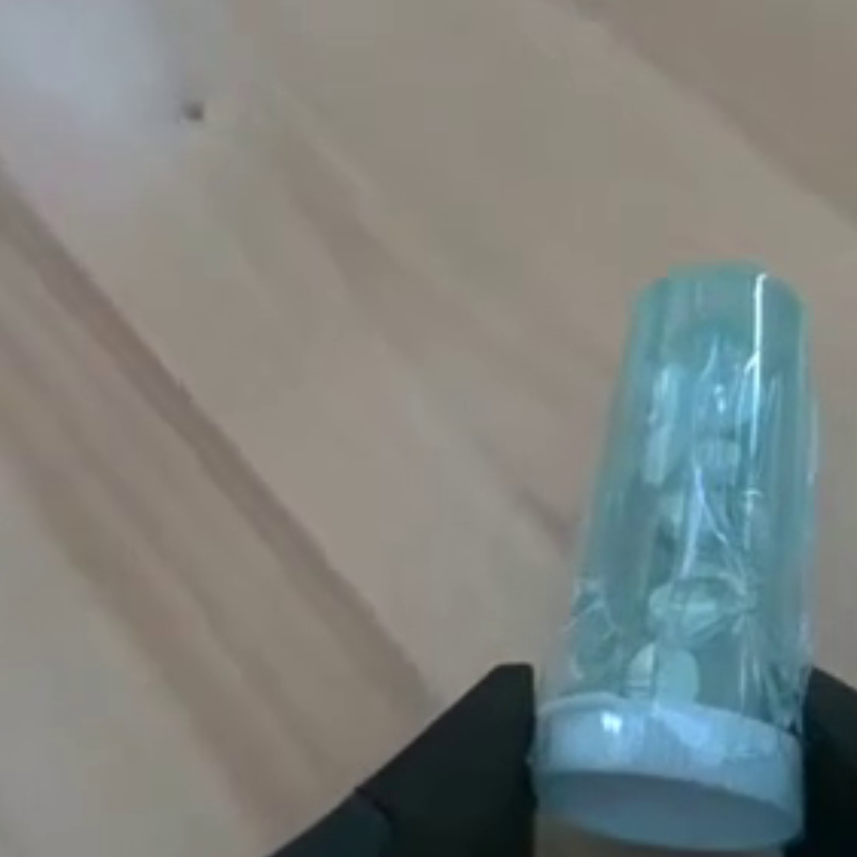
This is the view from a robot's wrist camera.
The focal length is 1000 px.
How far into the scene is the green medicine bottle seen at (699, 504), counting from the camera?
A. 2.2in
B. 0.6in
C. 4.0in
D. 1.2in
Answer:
C
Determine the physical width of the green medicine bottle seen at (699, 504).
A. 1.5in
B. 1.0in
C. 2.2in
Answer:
B
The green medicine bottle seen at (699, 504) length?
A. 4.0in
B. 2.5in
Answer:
B
